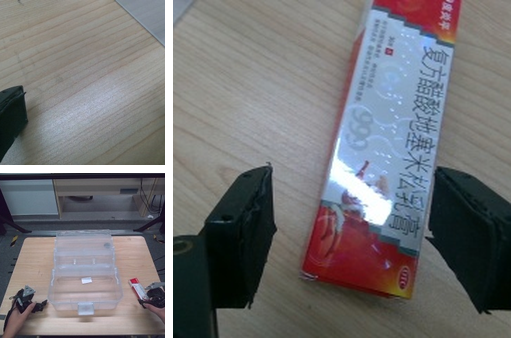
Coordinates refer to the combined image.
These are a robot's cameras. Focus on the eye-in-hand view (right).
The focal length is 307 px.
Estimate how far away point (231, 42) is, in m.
0.15
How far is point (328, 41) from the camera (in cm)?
15.7
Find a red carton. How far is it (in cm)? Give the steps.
Pixel: (387, 141)
Opposite edges: (336, 130), (436, 151)
Apparent span = √((436 − 336)² + (151 − 130)²) = 102 px
Physical span ≈ 4.0 cm
Distance from the camera = focal length × physical span / apparent span = 307 × 4.0 / 102 = 12.0 cm
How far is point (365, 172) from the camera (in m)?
0.12
